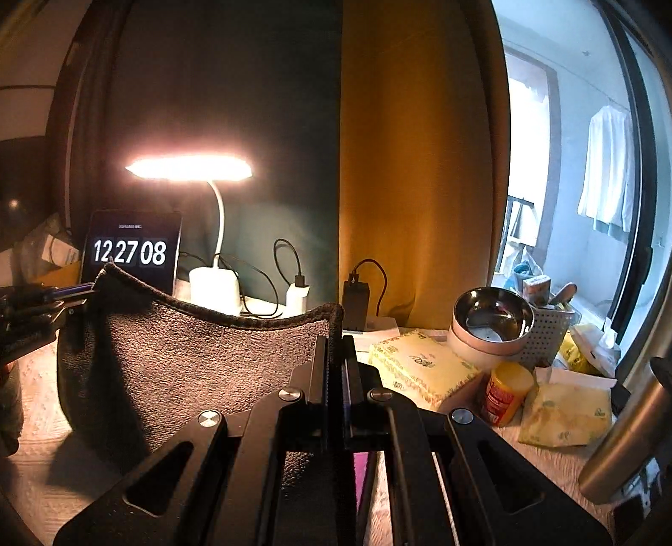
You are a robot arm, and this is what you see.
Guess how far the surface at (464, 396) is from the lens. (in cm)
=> The camera is 25.2 cm from the surface at (464, 396).
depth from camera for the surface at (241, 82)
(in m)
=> It's about 0.340 m away.
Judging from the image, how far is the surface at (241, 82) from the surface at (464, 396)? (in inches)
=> That's roughly 22.5 in.
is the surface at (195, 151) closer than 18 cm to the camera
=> No.
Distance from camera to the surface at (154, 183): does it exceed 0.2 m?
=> Yes.
